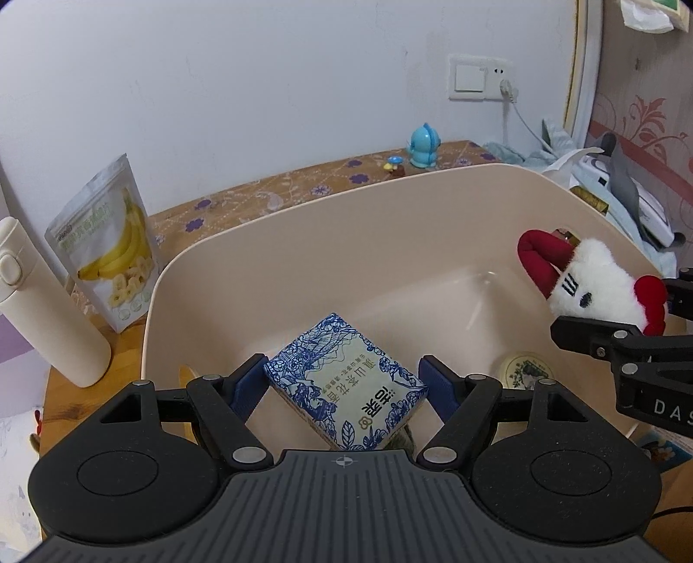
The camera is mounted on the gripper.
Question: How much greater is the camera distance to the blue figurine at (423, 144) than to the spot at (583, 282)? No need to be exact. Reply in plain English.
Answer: Around 0.32 m, I think.

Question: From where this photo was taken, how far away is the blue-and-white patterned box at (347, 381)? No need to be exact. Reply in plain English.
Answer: Roughly 0.13 m from the viewpoint.

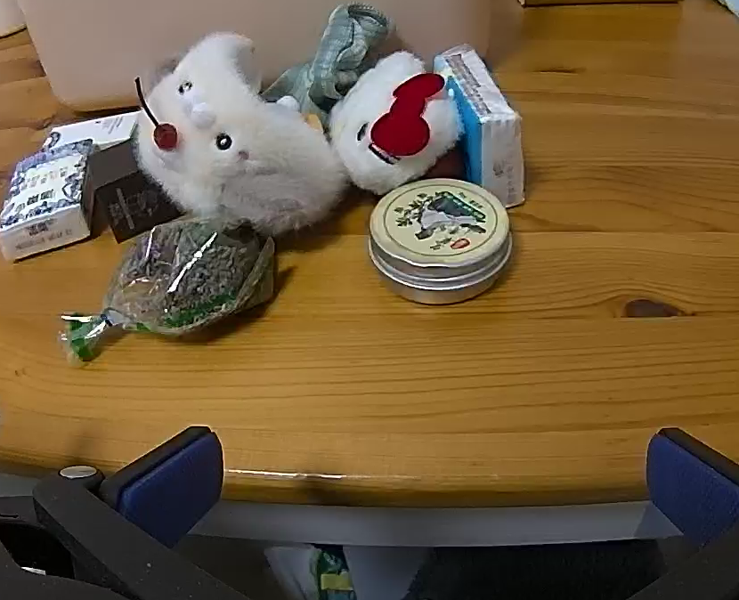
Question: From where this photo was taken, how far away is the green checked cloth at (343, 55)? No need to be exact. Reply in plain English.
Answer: Roughly 0.28 m from the viewpoint.

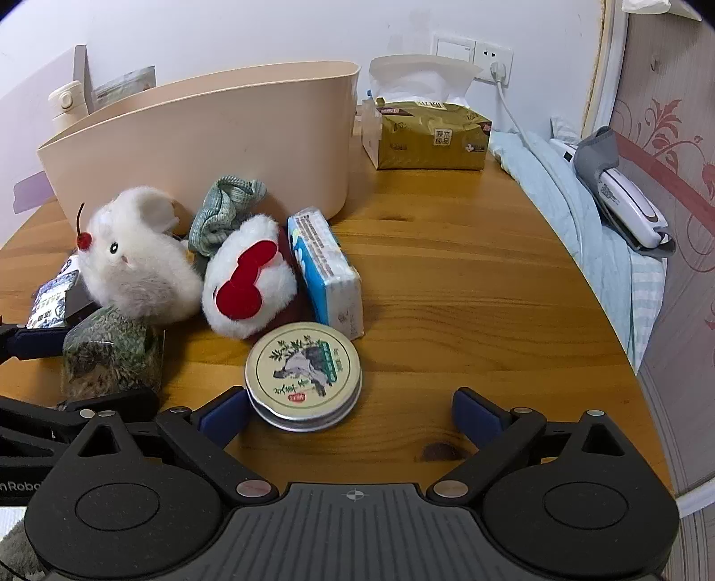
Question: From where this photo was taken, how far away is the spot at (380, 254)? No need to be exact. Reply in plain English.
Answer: Roughly 0.24 m from the viewpoint.

